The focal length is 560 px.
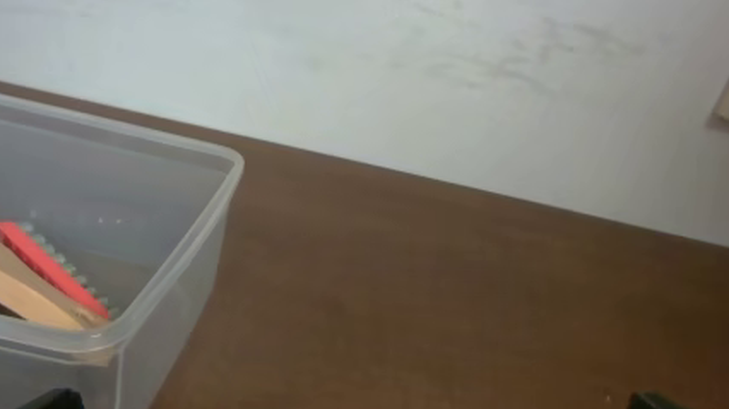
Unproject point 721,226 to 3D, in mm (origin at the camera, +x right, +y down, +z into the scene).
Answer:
(408, 26, 641)

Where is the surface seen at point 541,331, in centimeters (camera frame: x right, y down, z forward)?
(13.5, 9.7, 42.5)

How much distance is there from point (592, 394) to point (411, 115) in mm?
343

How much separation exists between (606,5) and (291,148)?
0.352 m

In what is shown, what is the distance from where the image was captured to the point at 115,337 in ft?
0.647

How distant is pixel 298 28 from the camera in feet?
1.901

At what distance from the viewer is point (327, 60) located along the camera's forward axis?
59.3 cm

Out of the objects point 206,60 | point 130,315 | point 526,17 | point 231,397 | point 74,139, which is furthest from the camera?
point 206,60

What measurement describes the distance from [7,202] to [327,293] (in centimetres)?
23.0

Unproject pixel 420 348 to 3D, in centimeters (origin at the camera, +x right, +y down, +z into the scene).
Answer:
(3.8, 9.8, 37.8)

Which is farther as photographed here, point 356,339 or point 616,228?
point 616,228

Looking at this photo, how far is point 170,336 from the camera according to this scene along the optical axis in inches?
10.98

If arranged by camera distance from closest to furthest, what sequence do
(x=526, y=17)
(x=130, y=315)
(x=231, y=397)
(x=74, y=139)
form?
(x=130, y=315) → (x=231, y=397) → (x=74, y=139) → (x=526, y=17)

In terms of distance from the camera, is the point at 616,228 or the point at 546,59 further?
the point at 616,228

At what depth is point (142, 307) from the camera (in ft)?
0.693

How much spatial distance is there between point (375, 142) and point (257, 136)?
13.5 centimetres

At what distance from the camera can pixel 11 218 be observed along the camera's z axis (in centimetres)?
37.5

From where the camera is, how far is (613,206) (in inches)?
25.25

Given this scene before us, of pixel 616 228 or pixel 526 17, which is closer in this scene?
pixel 526 17

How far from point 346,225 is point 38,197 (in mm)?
246

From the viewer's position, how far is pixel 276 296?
39.2cm

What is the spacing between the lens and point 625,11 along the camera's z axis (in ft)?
1.803
